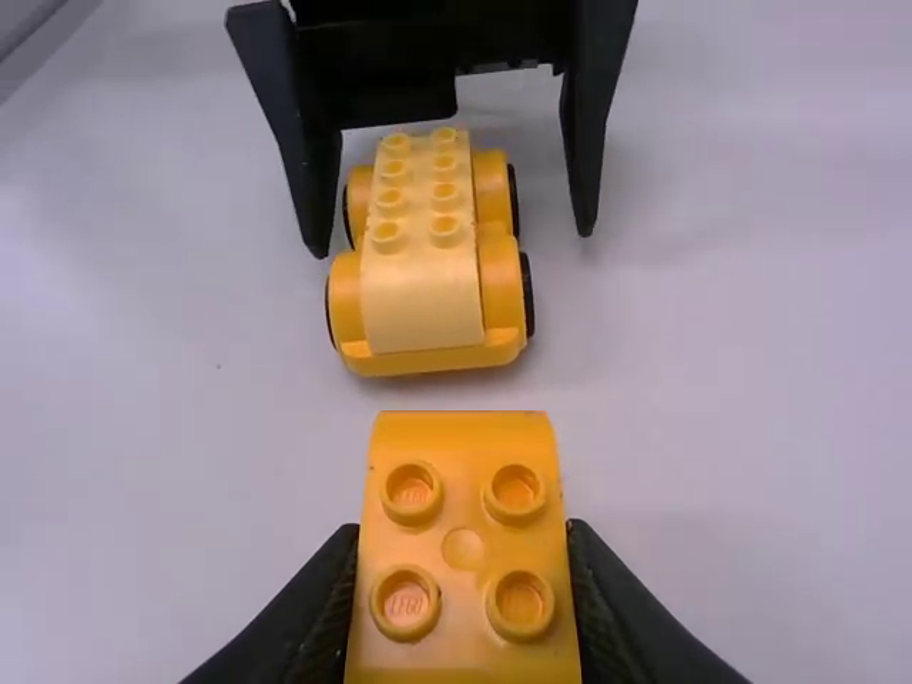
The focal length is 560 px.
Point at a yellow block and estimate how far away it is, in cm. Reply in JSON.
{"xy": [463, 599], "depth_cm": 7.9}
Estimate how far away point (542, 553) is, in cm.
8.2
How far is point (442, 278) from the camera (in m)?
0.149
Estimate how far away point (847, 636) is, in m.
0.118
